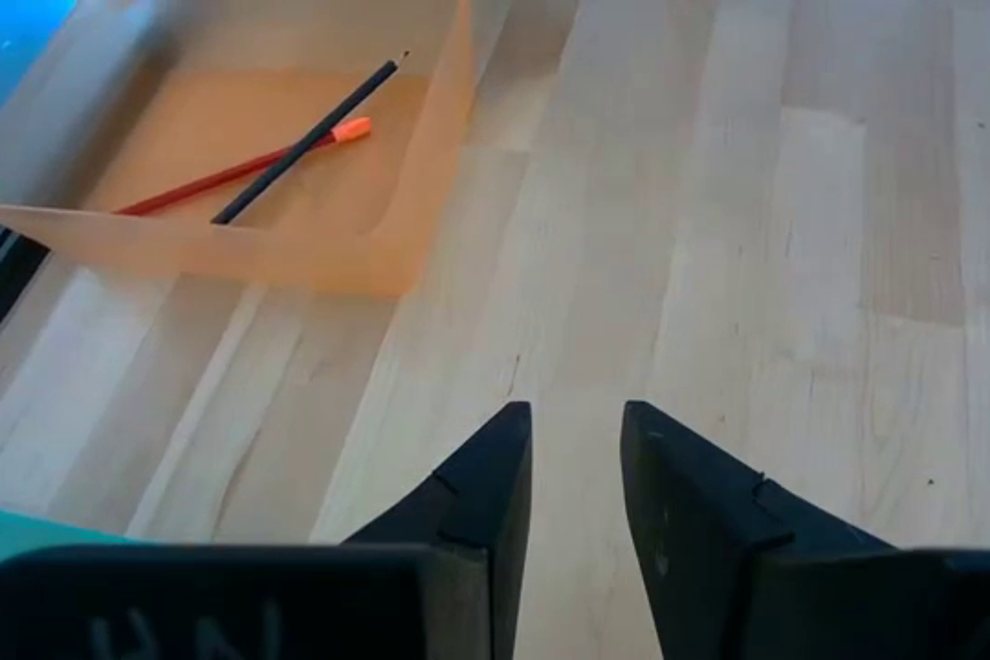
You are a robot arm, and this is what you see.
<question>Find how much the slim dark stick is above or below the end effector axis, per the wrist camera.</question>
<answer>Up by 0.09 m</answer>
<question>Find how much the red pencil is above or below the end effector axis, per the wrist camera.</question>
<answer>Up by 0.05 m</answer>
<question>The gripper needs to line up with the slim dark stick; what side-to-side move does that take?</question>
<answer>Left by 0.10 m</answer>
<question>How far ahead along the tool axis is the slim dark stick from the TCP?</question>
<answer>0.33 m</answer>
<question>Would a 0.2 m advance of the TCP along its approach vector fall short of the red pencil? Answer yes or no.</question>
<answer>Yes</answer>
